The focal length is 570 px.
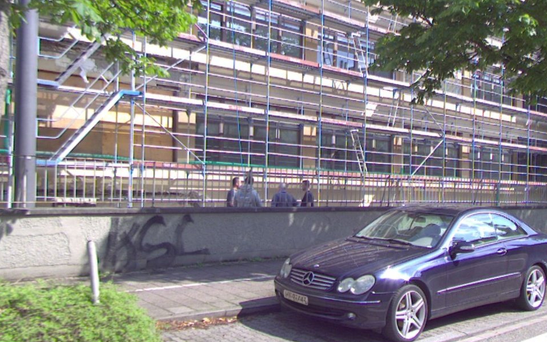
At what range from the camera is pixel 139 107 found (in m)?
19.2

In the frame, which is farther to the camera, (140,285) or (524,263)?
(140,285)

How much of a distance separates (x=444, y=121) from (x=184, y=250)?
22.8 metres

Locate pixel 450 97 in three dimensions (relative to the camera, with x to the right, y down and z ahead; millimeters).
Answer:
(8901, -3569, 28522)

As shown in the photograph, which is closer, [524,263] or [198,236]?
[524,263]

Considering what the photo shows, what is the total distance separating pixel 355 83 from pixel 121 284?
19020 millimetres

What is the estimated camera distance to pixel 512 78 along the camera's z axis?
10901mm

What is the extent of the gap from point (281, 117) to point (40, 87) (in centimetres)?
862

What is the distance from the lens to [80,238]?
8612 millimetres

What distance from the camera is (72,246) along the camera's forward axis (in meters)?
8.51

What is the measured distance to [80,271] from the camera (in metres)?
8.61

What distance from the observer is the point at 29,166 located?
1678 centimetres

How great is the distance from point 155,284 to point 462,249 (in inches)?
167

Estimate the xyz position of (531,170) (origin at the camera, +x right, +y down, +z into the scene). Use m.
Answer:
(16.25, -0.03, 35.37)

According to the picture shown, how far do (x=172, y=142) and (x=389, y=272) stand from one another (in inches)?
584

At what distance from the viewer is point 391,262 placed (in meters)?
5.90

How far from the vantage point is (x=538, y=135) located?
35.8m

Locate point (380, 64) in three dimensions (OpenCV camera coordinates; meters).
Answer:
(1.87, -1.80, 9.96)

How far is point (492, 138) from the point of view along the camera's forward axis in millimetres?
32674

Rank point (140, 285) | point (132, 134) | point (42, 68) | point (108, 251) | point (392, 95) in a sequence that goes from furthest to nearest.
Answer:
point (392, 95), point (132, 134), point (42, 68), point (108, 251), point (140, 285)

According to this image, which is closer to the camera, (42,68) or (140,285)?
(140,285)

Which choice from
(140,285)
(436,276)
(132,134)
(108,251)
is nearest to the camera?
(436,276)

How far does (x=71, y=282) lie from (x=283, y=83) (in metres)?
15.8
